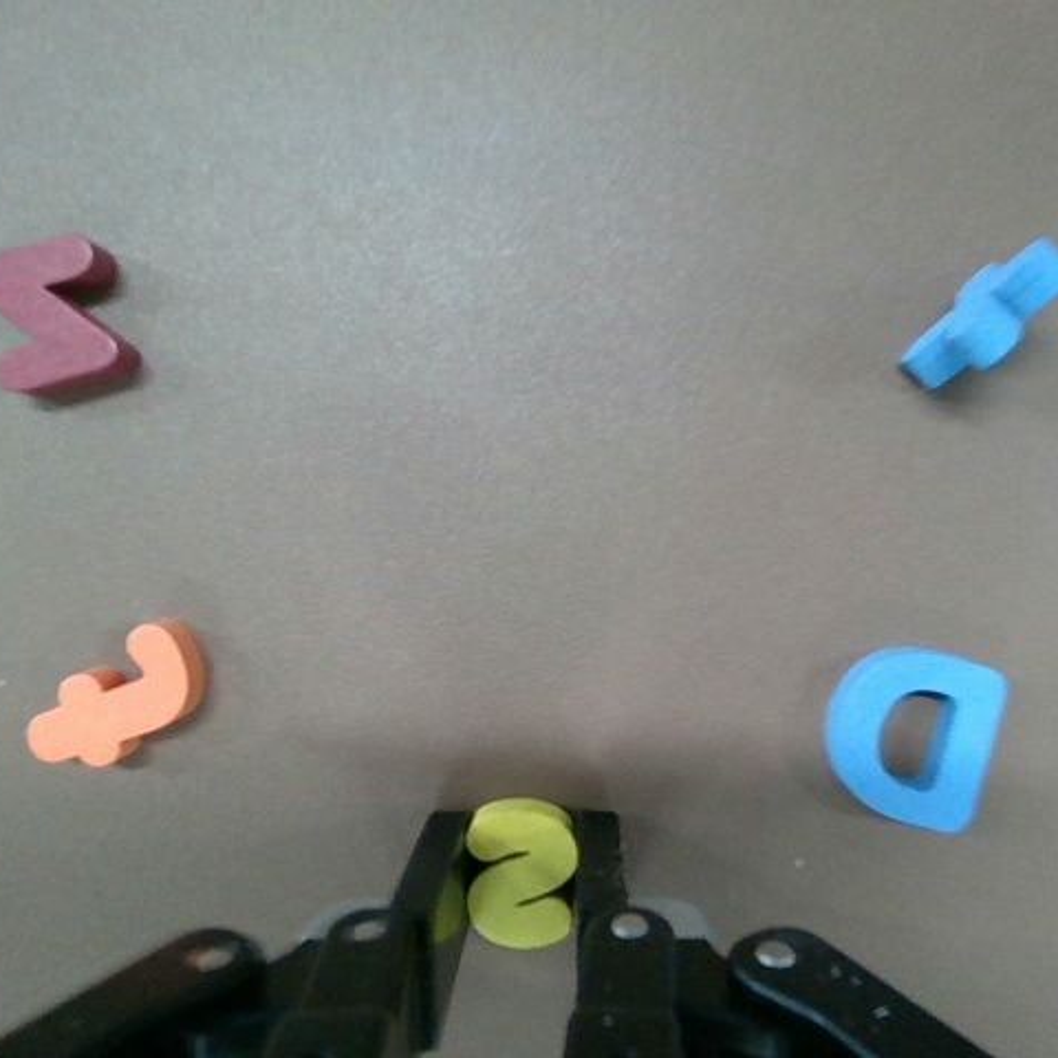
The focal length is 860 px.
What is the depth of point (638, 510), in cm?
15.8
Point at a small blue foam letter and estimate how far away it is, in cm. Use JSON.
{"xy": [988, 314], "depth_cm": 13.8}
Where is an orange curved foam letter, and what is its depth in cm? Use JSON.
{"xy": [122, 693], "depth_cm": 14.9}
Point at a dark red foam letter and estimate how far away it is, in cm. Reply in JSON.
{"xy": [54, 318], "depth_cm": 14.7}
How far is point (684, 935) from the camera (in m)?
0.15
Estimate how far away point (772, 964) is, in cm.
10.7
